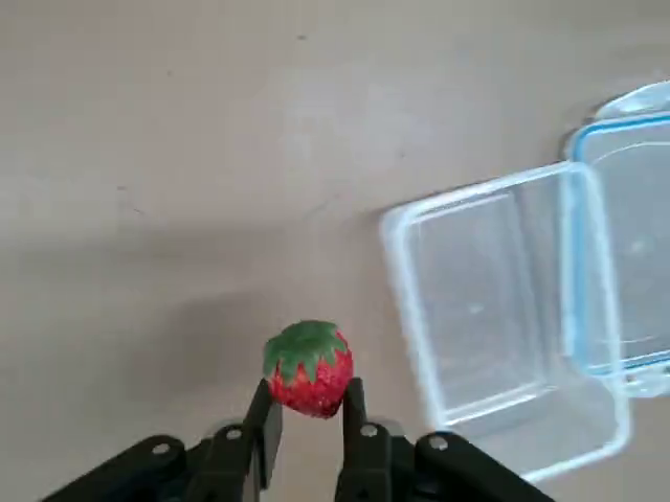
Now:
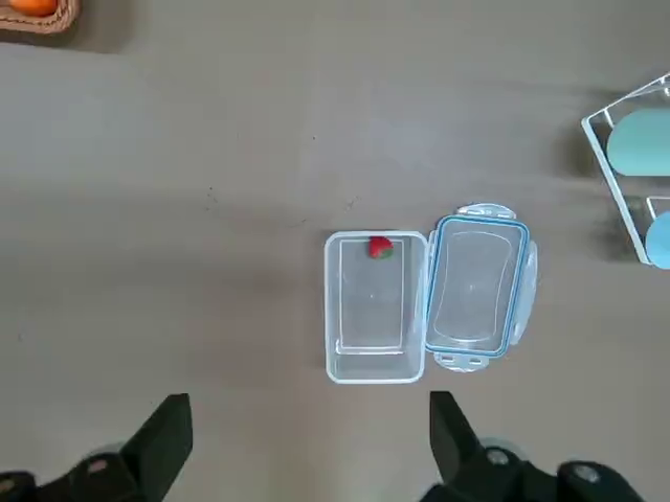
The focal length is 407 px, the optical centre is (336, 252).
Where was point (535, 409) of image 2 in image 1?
out of view
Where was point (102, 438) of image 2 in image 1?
out of view
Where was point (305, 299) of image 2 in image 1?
[362, 347]
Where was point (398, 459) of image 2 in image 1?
out of view
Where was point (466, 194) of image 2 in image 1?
[604, 79]
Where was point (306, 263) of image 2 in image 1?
[348, 281]
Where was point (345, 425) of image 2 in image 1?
out of view
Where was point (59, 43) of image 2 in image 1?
out of view
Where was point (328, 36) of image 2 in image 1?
out of view
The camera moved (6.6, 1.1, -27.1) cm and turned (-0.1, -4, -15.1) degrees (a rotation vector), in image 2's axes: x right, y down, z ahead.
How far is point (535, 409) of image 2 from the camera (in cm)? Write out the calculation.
Match in image 1: out of view, so can't triangulate
Depth ≈ 61.3 cm
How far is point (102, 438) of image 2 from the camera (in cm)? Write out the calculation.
Match in image 1: out of view, so can't triangulate
Depth ≈ 62.3 cm
